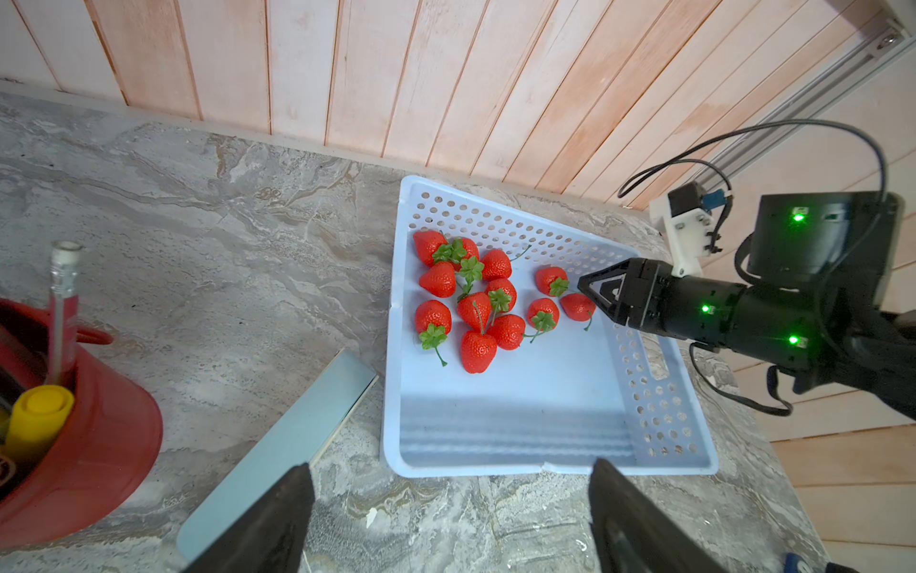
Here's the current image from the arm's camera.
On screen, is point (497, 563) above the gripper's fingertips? No.
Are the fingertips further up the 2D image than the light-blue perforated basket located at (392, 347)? No.
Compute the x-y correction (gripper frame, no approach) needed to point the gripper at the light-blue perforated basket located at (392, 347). It's 4.1 cm to the left and 5.1 cm down.
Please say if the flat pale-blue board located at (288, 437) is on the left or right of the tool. The flat pale-blue board located at (288, 437)? left.
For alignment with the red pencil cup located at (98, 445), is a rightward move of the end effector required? No
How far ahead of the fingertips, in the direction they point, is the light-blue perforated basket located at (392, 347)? 12.9 cm.
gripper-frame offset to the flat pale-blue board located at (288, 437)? In the gripper's own frame, the offset from the fingertips to the flat pale-blue board located at (288, 437) is 10.4 cm to the left, 8.3 cm down and 8.3 cm forward.
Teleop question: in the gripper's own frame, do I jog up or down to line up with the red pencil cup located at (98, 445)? In the gripper's frame, pointing straight at the red pencil cup located at (98, 445) requires the gripper to move down.
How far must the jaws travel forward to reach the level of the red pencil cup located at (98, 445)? 4.4 cm forward.
